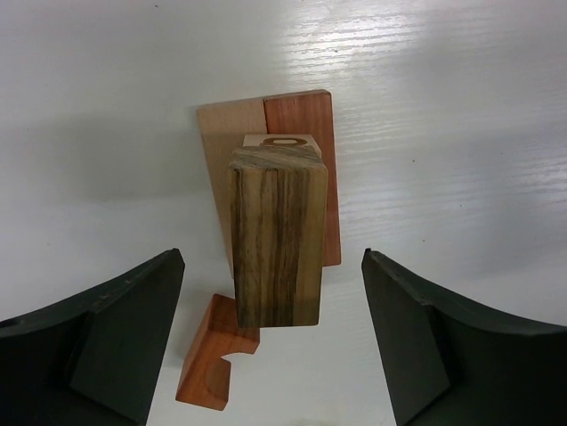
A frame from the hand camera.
Query: Measure how far pixel (174, 81) and pixel (127, 240) are from each other. Answer in cm.
Result: 8.7 centimeters
Query: please estimate depth for pixel (127, 240)
Answer in cm.
Result: 18.8 centimeters
Query: From where the camera stands, is pixel (450, 385) or pixel (55, 255) closer?
Result: pixel (450, 385)
Query: Camera-to-pixel (329, 118) range (cm)?
Result: 15.5 centimeters
Query: How far off is pixel (454, 125) from whoever took this picture (cm)?
Result: 17.4 centimeters
Query: Length of the straight line joining pixel (76, 273) and pixel (329, 118) (cm)?
Result: 16.1 centimeters
Query: Pixel (76, 273) vs pixel (174, 81), which is nearer the lens?
Result: pixel (174, 81)
